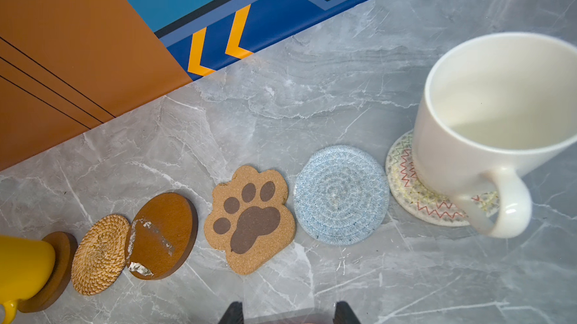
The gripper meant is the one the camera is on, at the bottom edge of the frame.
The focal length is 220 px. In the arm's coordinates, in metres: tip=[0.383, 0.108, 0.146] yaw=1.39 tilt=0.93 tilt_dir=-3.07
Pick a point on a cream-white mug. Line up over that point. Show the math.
Cream-white mug: at (509, 109)
Spot straight below the gripper: (334, 301)
Offset right in the picture ≈ 0.149 m
Offset up in the picture ≈ 0.123 m
Picture right, in the arm's axes = (cos(yaw), sin(yaw)) = (cos(1.39), sin(1.39)) = (0.180, 0.984)
Picture up, in the arm's axes = (-sin(yaw), cos(yaw)) = (-0.984, 0.180)
Move = offset right × picture right + offset up × picture up = 0.149 × (0.180, 0.984) + 0.123 × (-0.984, 0.180) = (-0.094, 0.169) m
Goal = tip + move = (0.383, 0.108) + (-0.094, 0.169) = (0.289, 0.277) m
Length of the move = √((-0.094)² + 0.169²) = 0.193 m
Lined up before moving (within 0.02 m)? 0.193 ≥ 0.02, so no
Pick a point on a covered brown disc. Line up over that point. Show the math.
Covered brown disc: at (62, 265)
Spot straight below the gripper: (334, 301)
Offset right in the picture ≈ -0.396 m
Offset up in the picture ≈ 0.042 m
Picture right, in the arm's axes = (cos(yaw), sin(yaw)) = (cos(1.39), sin(1.39)) = (0.180, 0.984)
Picture up, in the arm's axes = (-sin(yaw), cos(yaw)) = (-0.984, 0.180)
Move = offset right × picture right + offset up × picture up = -0.396 × (0.180, 0.984) + 0.042 × (-0.984, 0.180) = (-0.113, -0.382) m
Goal = tip + move = (0.383, 0.108) + (-0.113, -0.382) = (0.270, -0.274) m
Length of the move = √((-0.113)² + (-0.382)²) = 0.398 m
Lined up before moving (within 0.02 m)? 0.398 ≥ 0.02, so no
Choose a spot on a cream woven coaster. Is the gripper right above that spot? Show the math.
Cream woven coaster: at (402, 180)
Spot straight below the gripper: (334, 301)
Offset right in the picture ≈ 0.078 m
Offset up in the picture ≈ 0.105 m
Picture right, in the arm's axes = (cos(yaw), sin(yaw)) = (cos(1.39), sin(1.39)) = (0.180, 0.984)
Picture up, in the arm's axes = (-sin(yaw), cos(yaw)) = (-0.984, 0.180)
Move = offset right × picture right + offset up × picture up = 0.078 × (0.180, 0.984) + 0.105 × (-0.984, 0.180) = (-0.089, 0.096) m
Goal = tip + move = (0.383, 0.108) + (-0.089, 0.096) = (0.294, 0.204) m
Length of the move = √((-0.089)² + 0.096²) = 0.131 m
Lined up (within 0.02 m)? 0.131 ≥ 0.02, so no
